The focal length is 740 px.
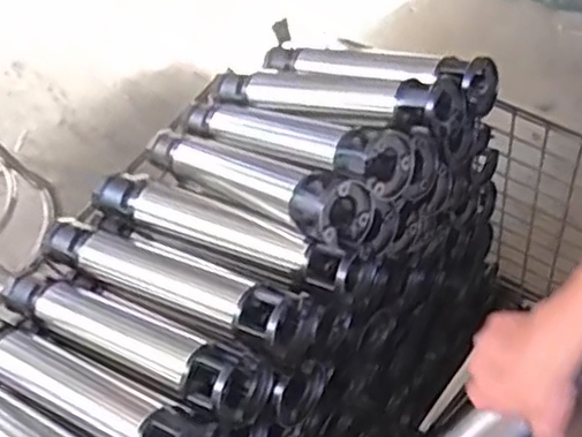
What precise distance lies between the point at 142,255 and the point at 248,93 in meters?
0.270

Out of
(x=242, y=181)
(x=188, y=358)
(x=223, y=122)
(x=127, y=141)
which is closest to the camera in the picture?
(x=188, y=358)

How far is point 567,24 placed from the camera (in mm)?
1936

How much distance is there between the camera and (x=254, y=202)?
2.854ft

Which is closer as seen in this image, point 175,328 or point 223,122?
point 175,328

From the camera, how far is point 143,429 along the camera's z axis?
2.405 feet

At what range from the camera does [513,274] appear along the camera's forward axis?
1321mm

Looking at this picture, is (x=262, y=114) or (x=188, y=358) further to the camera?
(x=262, y=114)

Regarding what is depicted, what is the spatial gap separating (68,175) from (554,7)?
1.376 metres

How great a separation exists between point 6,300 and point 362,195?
1.475 ft

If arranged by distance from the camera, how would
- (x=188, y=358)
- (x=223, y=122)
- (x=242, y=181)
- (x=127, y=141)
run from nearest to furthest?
(x=188, y=358), (x=242, y=181), (x=223, y=122), (x=127, y=141)

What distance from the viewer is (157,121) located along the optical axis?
6.446ft

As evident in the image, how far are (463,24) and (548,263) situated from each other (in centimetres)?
97.6

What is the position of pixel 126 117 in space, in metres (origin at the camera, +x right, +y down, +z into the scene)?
(-0.402, -0.256, 1.989)

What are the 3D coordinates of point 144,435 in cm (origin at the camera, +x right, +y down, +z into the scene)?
(-13.2, 20.4, 73.0)

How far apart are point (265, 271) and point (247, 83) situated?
317 mm

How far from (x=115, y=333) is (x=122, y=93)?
52.56 inches

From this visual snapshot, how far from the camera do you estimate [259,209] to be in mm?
861

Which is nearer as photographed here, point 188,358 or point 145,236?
point 188,358

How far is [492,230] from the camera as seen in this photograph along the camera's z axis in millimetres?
1243

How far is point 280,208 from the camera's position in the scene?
2.742ft

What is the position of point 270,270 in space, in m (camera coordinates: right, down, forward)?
(-0.019, 0.058, 0.843)

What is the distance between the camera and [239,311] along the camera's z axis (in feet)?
2.624
